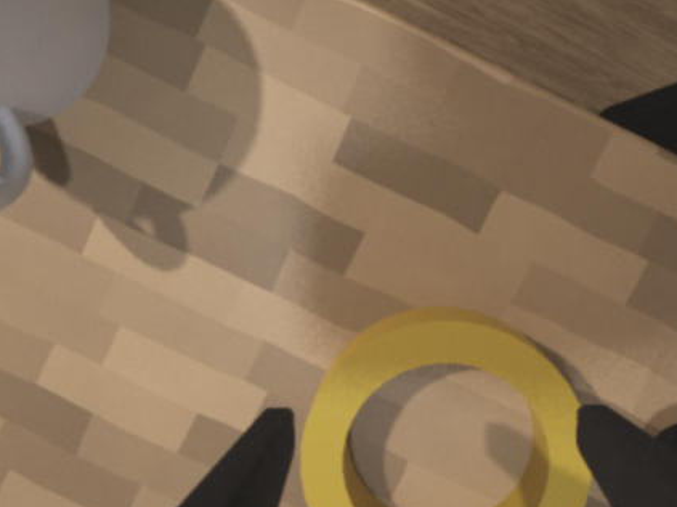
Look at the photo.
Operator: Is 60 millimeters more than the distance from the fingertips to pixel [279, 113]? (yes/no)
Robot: No.
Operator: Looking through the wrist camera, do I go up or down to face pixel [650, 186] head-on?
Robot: up
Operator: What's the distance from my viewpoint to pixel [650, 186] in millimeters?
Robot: 223
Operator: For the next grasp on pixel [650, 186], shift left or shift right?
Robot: right
